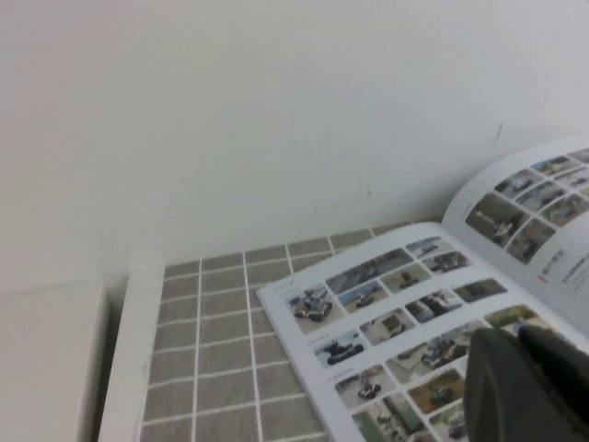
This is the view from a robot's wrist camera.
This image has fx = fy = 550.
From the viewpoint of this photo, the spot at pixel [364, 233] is 642 mm away.
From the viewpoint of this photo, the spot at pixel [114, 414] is 452 mm away.
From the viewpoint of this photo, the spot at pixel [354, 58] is 528 mm away.
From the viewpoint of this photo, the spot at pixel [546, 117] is 600 mm away.
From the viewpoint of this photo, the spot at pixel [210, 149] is 558 mm away.
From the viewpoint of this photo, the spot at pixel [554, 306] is 466 mm away.
